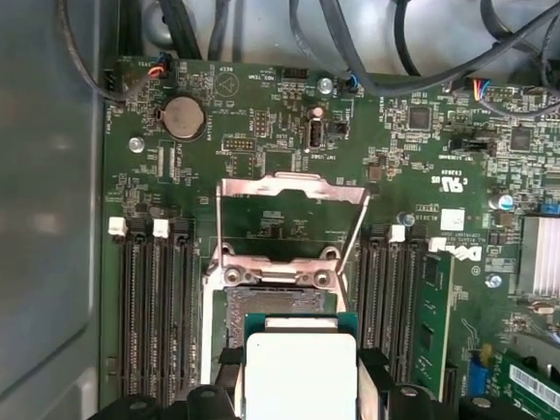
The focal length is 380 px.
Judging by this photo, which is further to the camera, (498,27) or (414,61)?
(414,61)

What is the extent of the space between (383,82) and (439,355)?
0.14 m

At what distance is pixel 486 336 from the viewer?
0.22m

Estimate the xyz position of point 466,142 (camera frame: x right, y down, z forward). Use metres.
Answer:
(0.098, -0.035, 0.201)

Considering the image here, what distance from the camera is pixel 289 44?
21.4 centimetres

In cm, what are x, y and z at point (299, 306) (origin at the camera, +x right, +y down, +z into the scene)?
(1.0, 5.1, 20.1)

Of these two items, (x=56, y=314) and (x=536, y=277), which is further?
(x=536, y=277)

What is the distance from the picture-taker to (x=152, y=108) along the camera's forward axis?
0.20 m

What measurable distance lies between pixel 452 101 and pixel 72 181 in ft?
0.64

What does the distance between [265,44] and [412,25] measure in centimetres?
8.5

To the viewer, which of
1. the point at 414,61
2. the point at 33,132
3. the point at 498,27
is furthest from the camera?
the point at 414,61

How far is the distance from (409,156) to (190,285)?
137 mm

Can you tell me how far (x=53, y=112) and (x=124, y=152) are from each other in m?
0.05

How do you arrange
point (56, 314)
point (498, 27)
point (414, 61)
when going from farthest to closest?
point (414, 61)
point (498, 27)
point (56, 314)

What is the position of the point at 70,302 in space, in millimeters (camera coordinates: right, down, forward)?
(-95, 42, 172)

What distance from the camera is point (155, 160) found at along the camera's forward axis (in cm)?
19.8

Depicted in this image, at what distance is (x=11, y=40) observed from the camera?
124 mm

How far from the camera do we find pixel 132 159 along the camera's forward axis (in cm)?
19.7

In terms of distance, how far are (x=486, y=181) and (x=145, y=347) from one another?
20.6 cm

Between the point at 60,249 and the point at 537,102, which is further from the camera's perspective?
the point at 537,102

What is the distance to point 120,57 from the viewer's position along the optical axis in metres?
0.19

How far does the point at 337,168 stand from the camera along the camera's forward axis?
20.5 cm

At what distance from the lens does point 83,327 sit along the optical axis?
18.5 centimetres
